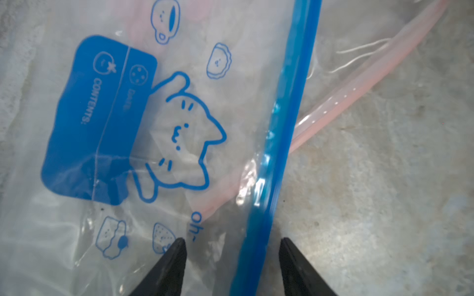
[INFO] vertical TCP jog to the zip-top bag at (x=179, y=143) in wrist frame (millimetres; use signs: + is down): -45
[INFO] the zip-top bag at (x=179, y=143) offset from gripper (L/R) (millimetres; positive means right): -34
[INFO] the zip-top bag at (x=179, y=143) depth from viewpoint (millimetres): 104
